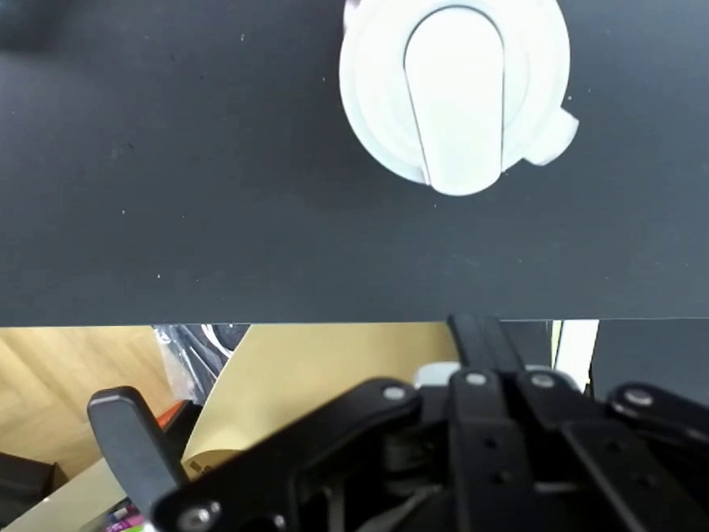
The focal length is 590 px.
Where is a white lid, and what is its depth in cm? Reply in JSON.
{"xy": [454, 69], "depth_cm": 21.9}
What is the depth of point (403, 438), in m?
0.119
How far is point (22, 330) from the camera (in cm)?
149.6
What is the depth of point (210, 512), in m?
0.087
